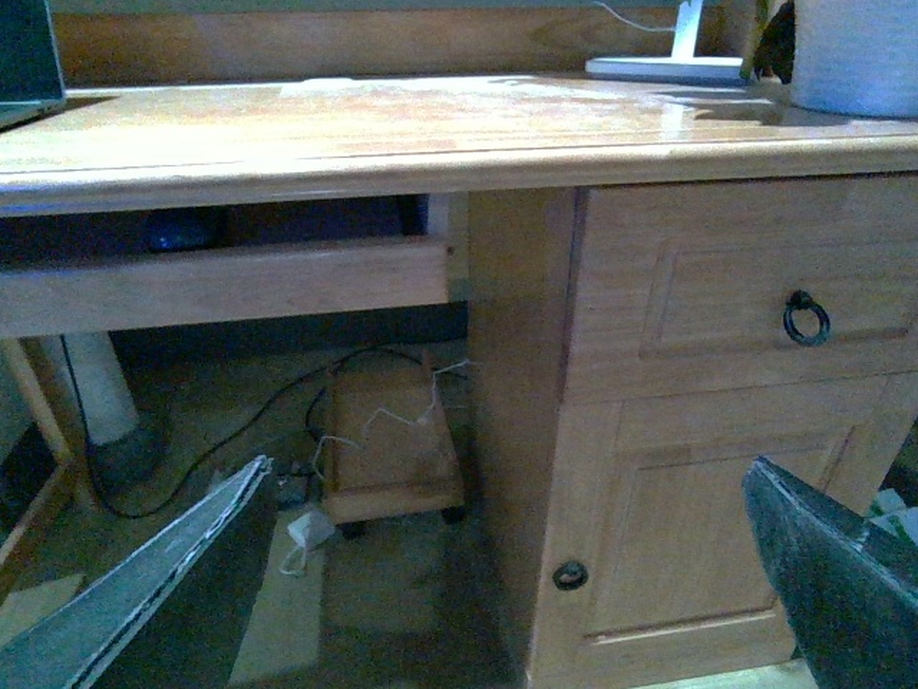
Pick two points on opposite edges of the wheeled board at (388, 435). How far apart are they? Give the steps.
Physical size ≈ 24.5 cm
Opposite edges: (323, 445), (448, 427)
Size in pixels = √((448 - 323)² + (445 - 427)²) = 126 px
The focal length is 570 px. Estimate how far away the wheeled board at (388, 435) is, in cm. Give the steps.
Distance = focal length · physical size / size in pixels = 570 · 24.5 / 126 = 110.8 cm
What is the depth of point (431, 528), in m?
1.04
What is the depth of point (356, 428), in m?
1.15
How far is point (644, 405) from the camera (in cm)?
51.8
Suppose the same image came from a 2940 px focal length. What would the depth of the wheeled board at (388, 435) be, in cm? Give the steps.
Distance = focal length · physical size / size in pixels = 2940 · 24.5 / 126 = 571.7 cm
